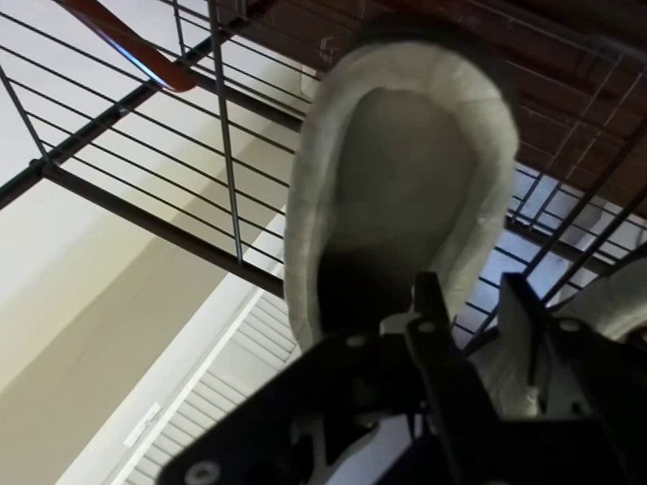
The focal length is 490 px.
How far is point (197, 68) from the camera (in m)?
0.54
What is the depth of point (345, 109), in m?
0.16
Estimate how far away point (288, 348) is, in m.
1.59
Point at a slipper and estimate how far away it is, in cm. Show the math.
Location: (403, 170)
Edge pixels: (292, 173), (507, 204)
Span in the image = sqrt((507 - 292)^2 + (204 - 173)^2) = 217 px
True span ≈ 7.5 cm
Distance = focal length * true span / span in the image = 490 * 7.5 / 217 = 16.9 cm
